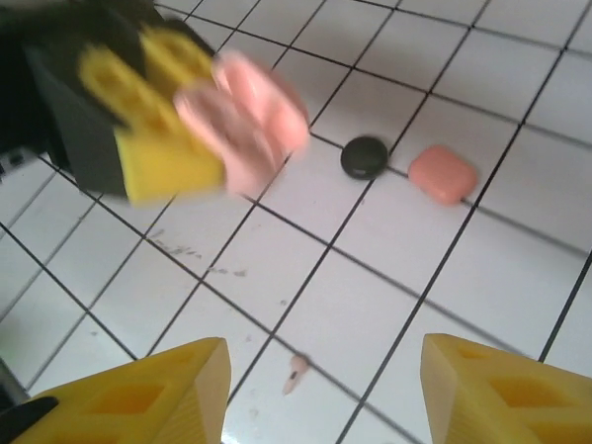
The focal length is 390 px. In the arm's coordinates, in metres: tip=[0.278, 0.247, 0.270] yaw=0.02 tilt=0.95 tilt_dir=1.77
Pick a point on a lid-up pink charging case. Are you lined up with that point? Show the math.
Lid-up pink charging case: at (249, 119)
Going straight down, the gripper lands at: (402, 391)
Offset right in the image: about -0.032 m
Offset up in the image: about 0.092 m
Image right, in the arm's axes = (cos(yaw), sin(yaw)) = (cos(0.02), sin(0.02)) = (1.000, 0.020)
Image up, in the arm's axes = (-sin(yaw), cos(yaw)) = (-0.020, 1.000)
Move = offset right * image right + offset up * image up = -0.032 * (1.000, 0.020) + 0.092 * (-0.020, 1.000) = (-0.034, 0.091) m
Goal = tip + move = (0.278, 0.247) + (-0.034, 0.091) = (0.244, 0.338) m
Distance to move = sqrt((-0.034)^2 + 0.091^2) = 0.097 m
Lined up (within 0.02 m)? 0.097 >= 0.02, so no
